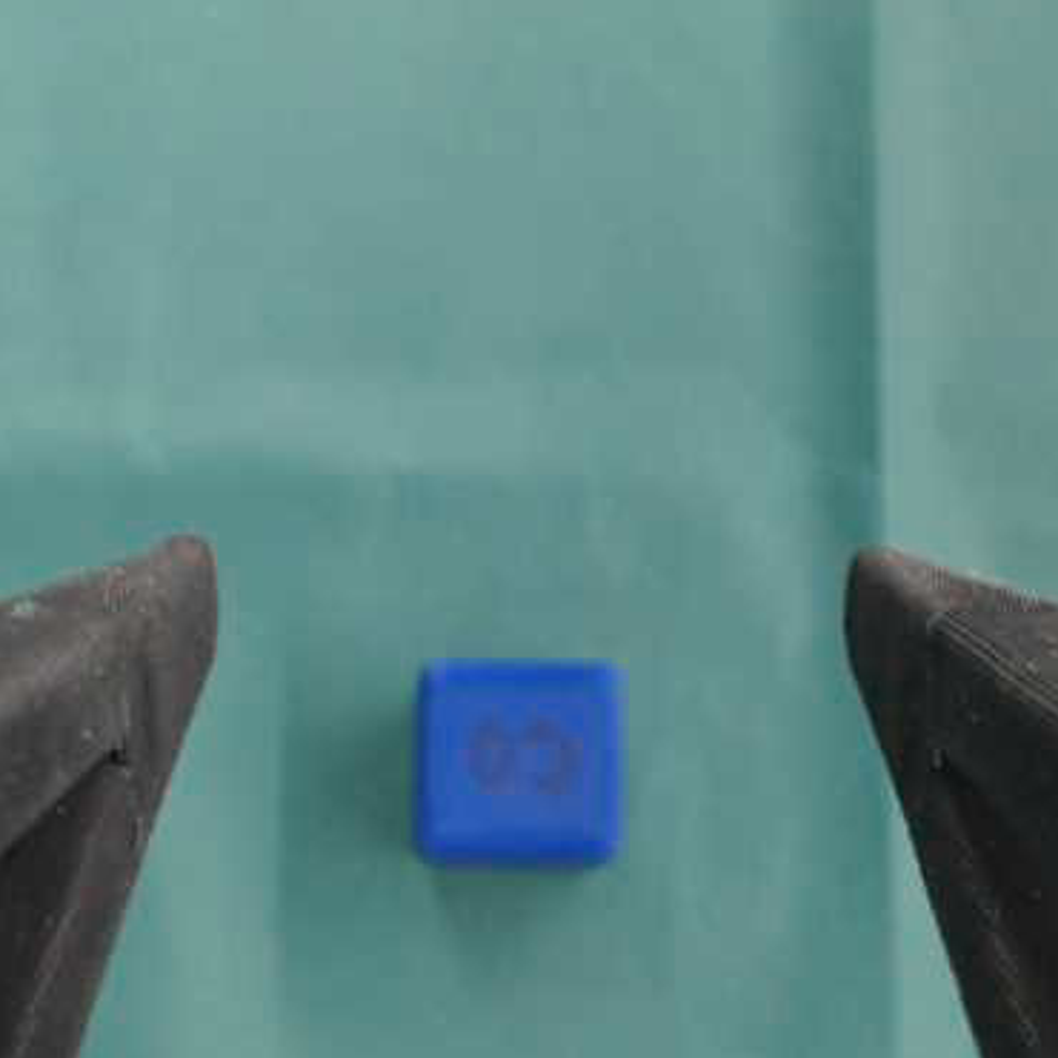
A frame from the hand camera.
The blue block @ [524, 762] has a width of 4.1 centimeters.
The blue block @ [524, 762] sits 34.8 centimeters from the camera.
